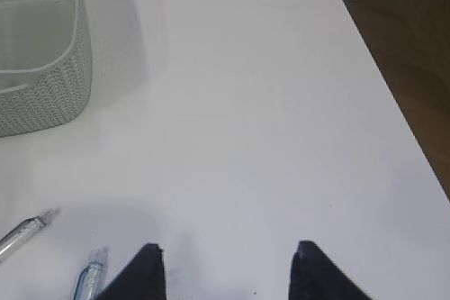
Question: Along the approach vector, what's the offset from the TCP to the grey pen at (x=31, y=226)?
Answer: 210 mm.

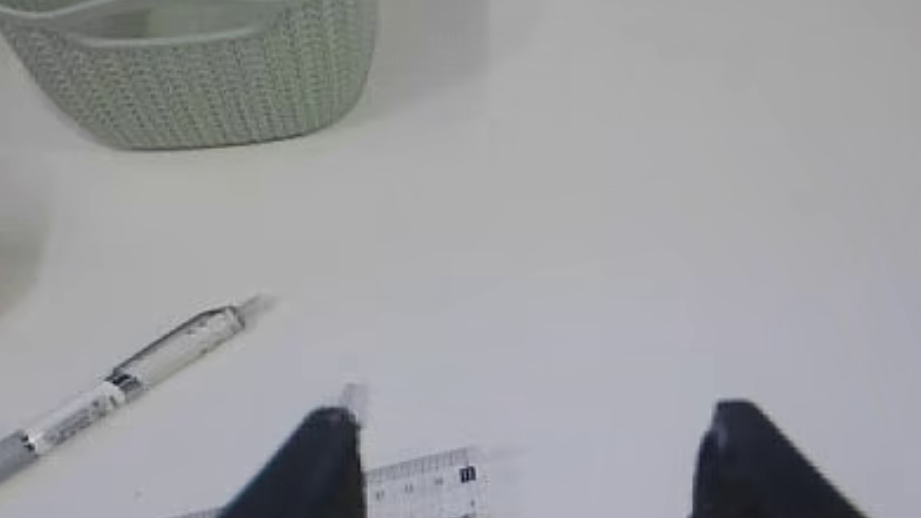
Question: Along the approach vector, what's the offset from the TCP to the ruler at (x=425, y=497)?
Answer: 215 mm.

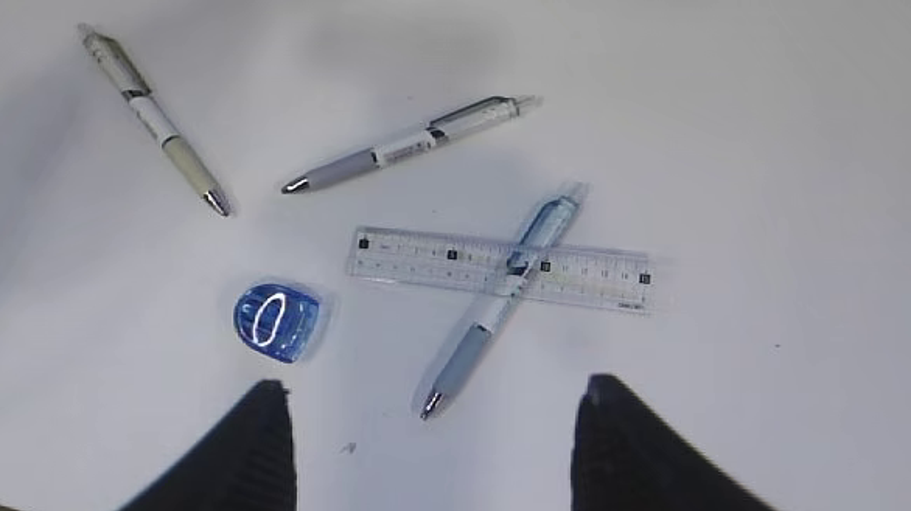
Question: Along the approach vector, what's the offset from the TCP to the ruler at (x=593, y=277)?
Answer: 252 mm.

